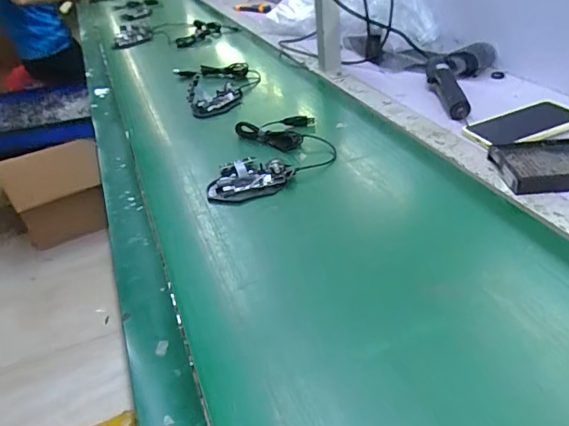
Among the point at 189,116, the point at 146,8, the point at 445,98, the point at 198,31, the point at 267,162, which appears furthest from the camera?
the point at 146,8

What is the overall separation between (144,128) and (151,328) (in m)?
0.49

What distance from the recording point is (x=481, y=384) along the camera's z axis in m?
0.34

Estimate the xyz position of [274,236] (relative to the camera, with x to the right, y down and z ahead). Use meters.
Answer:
(-0.012, 0.027, 0.503)

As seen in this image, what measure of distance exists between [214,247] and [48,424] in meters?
0.98

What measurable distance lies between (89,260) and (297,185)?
1298mm

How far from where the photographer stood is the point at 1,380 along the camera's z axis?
1264 millimetres

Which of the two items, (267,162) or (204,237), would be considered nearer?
(204,237)

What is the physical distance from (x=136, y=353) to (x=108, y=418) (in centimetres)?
92.4

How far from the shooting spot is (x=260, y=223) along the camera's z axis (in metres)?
0.53

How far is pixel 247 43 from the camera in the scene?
1.17m

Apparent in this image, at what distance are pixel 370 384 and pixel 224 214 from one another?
0.28m

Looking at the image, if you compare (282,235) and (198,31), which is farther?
(198,31)

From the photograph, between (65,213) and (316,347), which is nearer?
(316,347)

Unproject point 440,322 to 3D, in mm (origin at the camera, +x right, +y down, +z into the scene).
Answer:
(135, 95, 385)

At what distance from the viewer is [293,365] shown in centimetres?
38.1

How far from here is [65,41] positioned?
1.69 metres

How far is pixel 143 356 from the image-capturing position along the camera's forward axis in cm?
39.4

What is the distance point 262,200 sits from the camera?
0.57 metres

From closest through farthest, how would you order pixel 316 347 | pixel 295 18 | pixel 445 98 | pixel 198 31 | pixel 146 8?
pixel 316 347 < pixel 445 98 < pixel 295 18 < pixel 198 31 < pixel 146 8

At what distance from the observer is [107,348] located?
4.255 feet

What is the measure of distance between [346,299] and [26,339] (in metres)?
1.31

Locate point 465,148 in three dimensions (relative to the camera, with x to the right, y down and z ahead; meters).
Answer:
(0.251, -0.090, 0.619)
